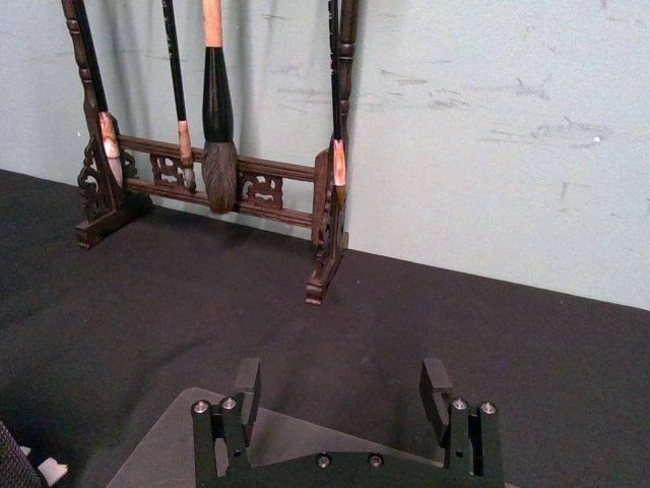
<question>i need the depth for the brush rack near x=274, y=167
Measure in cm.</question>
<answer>Approx. 35.4 centimeters</answer>
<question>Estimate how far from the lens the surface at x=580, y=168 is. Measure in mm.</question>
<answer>Approx. 320 millimeters</answer>
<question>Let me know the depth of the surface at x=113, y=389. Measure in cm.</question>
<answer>Approx. 27.1 centimeters</answer>
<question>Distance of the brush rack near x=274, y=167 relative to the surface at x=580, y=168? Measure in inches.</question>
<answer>Approx. 10.0 inches</answer>
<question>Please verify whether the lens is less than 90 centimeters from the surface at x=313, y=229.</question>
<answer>Yes</answer>
